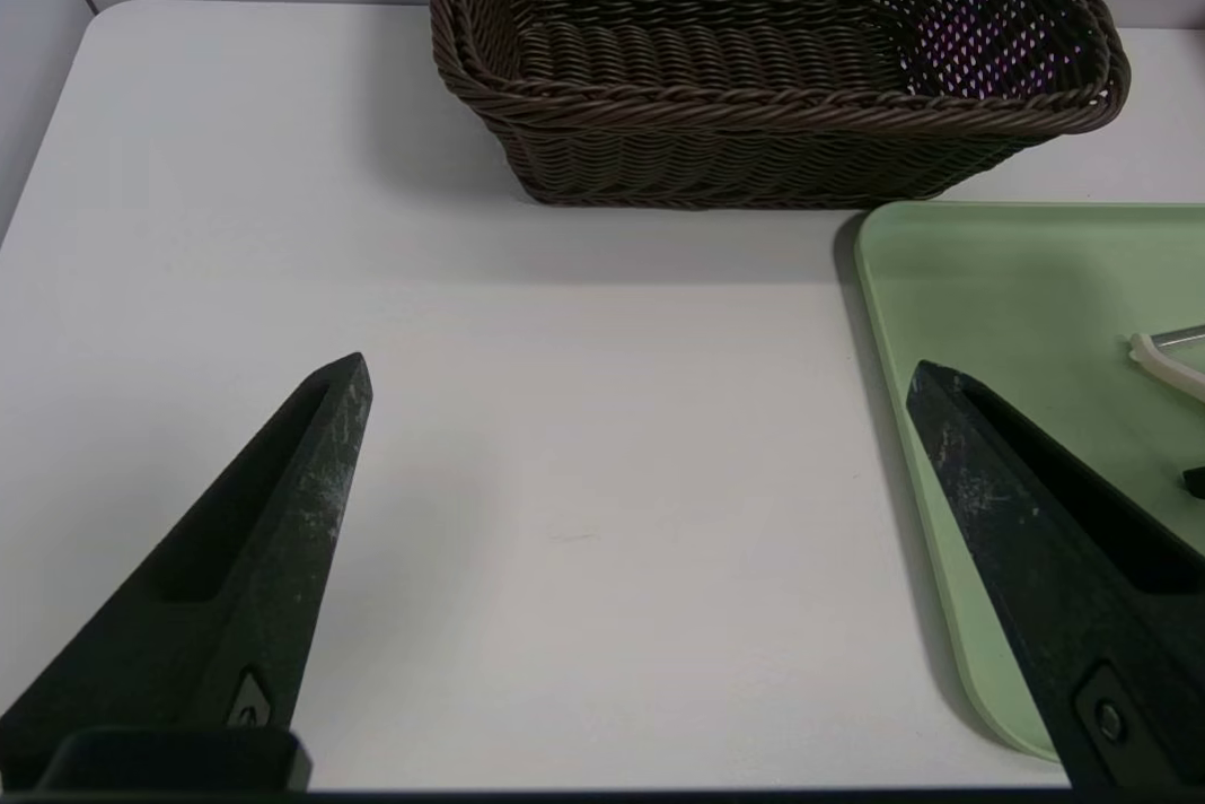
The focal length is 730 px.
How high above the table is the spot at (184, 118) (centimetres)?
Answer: 0.0cm
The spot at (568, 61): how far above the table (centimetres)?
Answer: 1.5cm
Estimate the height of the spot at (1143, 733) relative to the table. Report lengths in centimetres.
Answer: 22.1cm
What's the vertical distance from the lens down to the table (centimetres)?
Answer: 29.8cm
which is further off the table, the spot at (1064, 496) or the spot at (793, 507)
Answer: the spot at (1064, 496)
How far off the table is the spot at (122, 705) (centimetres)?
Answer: 22.6cm
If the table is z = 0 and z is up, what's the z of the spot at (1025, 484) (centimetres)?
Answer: 21.3cm
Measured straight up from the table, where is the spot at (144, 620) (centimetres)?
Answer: 22.2cm
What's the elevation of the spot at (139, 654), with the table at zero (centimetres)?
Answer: 22.4cm
